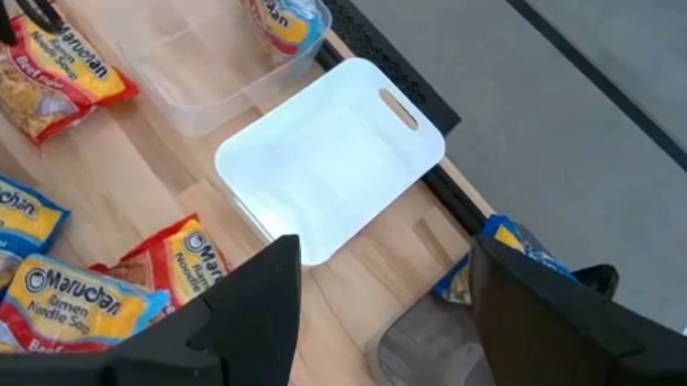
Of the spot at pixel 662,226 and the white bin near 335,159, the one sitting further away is the spot at pixel 662,226.
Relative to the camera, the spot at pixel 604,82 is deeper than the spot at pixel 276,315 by 170.4 cm.
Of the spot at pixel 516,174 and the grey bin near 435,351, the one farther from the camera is the spot at pixel 516,174.
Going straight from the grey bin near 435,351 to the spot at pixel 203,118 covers 33.0 cm.
